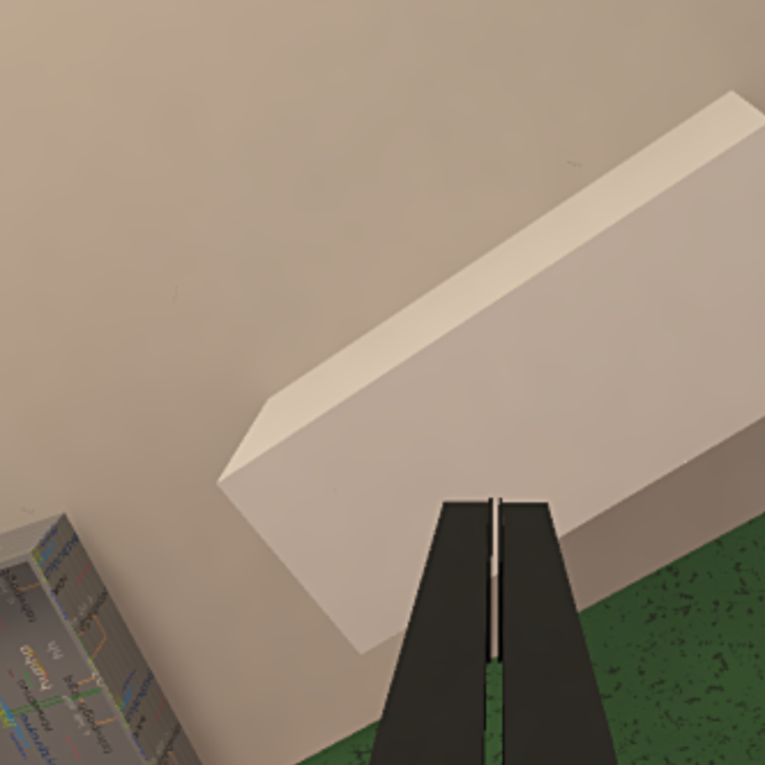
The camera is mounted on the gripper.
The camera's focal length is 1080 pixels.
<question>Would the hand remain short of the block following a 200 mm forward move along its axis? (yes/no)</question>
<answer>No.</answer>
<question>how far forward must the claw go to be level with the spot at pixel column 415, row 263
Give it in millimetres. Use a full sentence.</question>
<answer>Along where the gripper points, the separation between its tips and the spot at pixel column 415, row 263 is 144 mm.</answer>
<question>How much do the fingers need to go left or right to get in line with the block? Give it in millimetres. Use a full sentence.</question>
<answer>With respect to the gripper tips, the lateral displacement of the block is 16 mm right.</answer>
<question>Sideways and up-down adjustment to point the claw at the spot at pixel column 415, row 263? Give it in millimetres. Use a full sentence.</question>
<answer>To point right at the spot at pixel column 415, row 263, I need to shift 23 mm left and 3 mm up.</answer>
